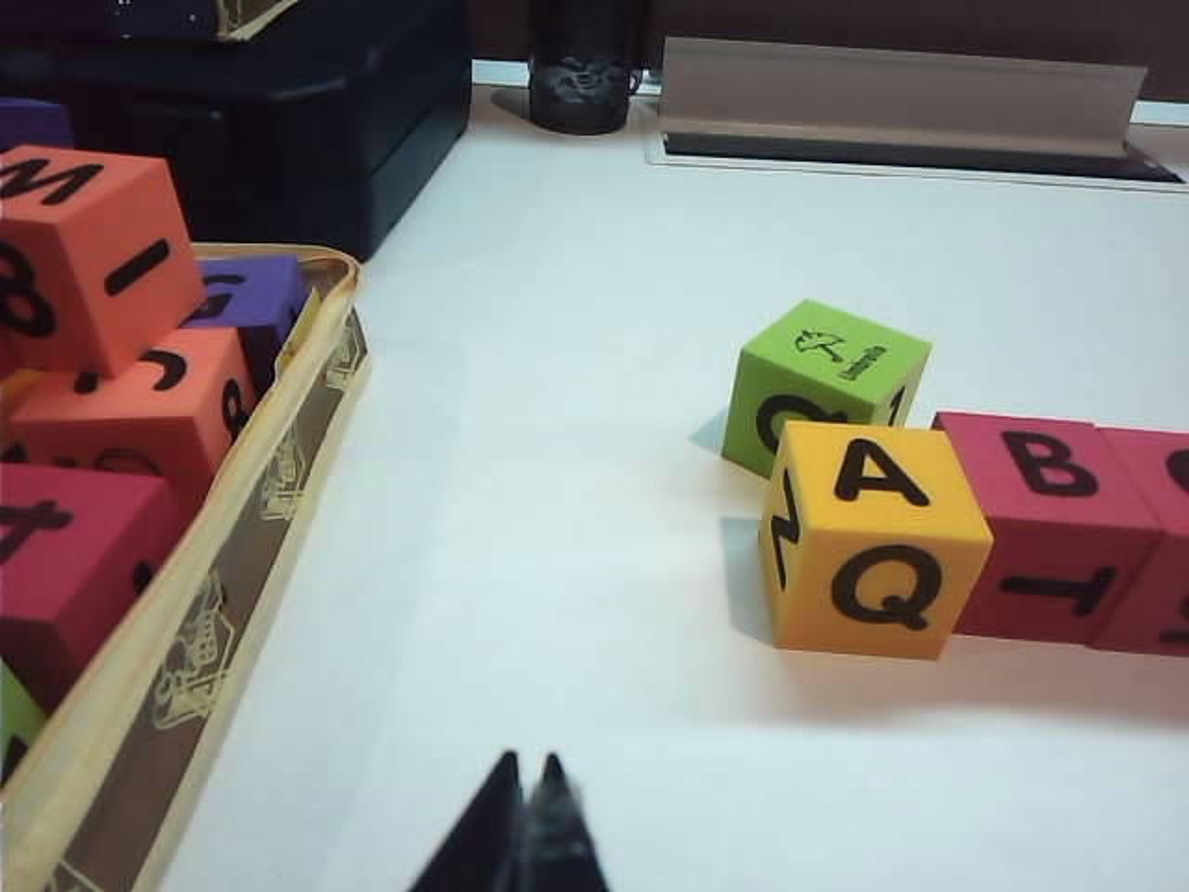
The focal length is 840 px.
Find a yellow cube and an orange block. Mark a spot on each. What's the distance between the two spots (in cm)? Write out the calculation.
Yellow cube: at (874, 528), depth ≈ 22.8 cm
Orange block: at (101, 277), depth ≈ 24.7 cm
Difference across the image ≈ 23.1 cm
Depth difference = 24.7 - 22.8 = 1.9 cm
Straight-line distance = √(difference across the image² + depth difference²) = √(23.1² + 1.9²) = 23.2 cm
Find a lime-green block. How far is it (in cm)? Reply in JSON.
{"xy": [823, 363], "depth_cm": 29.5}
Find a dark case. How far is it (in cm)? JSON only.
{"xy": [300, 134], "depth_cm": 38.3}
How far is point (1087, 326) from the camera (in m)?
0.430
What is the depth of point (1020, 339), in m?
0.418
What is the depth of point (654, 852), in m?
0.207
